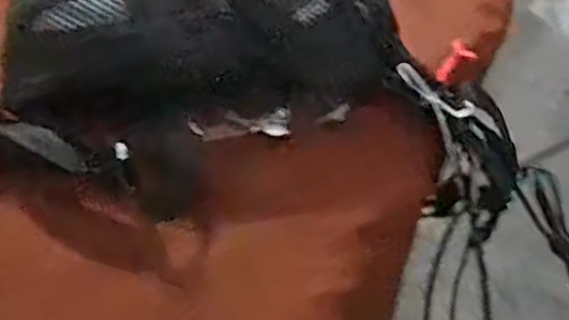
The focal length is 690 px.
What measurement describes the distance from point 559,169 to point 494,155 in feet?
2.861

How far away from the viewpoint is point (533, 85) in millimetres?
1621

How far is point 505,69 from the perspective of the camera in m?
1.620

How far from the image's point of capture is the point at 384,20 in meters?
0.475

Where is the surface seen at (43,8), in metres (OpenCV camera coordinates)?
(-0.151, -0.095, 0.443)

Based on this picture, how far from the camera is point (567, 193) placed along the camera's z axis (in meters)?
1.289

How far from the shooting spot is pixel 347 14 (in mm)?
472

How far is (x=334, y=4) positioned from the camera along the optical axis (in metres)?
0.471

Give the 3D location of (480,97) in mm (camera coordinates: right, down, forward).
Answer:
(145, -46, 511)

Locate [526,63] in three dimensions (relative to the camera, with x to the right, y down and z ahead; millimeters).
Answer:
(563, -223, 1611)

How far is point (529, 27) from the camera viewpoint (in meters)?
1.598

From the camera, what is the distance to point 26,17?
0.436 meters

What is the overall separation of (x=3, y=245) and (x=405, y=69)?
0.961ft

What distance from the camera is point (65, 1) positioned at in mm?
448
